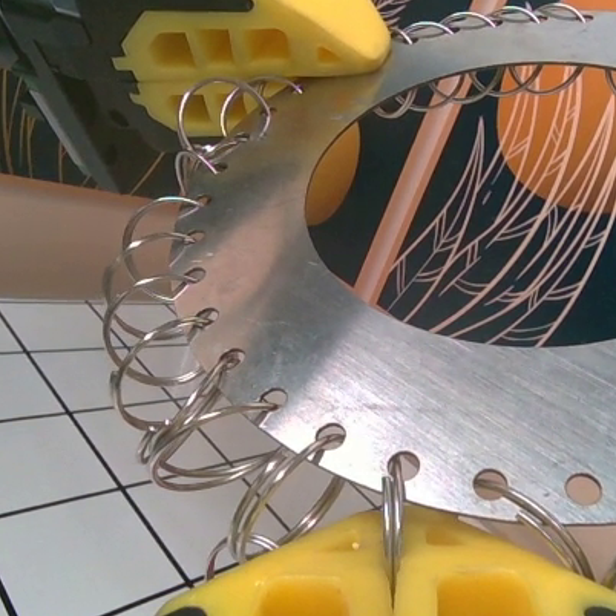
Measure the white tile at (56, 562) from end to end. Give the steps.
True size: about 9.2 cm
Endpoints: (5, 583), (145, 527)
Apparent size = sqrt((145 - 5)^2 + (583 - 527)^2) = 151 px
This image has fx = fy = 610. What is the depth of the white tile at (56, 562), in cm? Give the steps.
Depth = focal length * true size / apparent size = 610 * 9.2 / 151 = 37.2 cm
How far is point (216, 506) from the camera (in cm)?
47.8
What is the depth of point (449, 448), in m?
0.082
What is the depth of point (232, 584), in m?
0.069
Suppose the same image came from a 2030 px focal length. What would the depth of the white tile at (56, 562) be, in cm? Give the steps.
Depth = focal length * true size / apparent size = 2030 * 9.2 / 151 = 123.7 cm
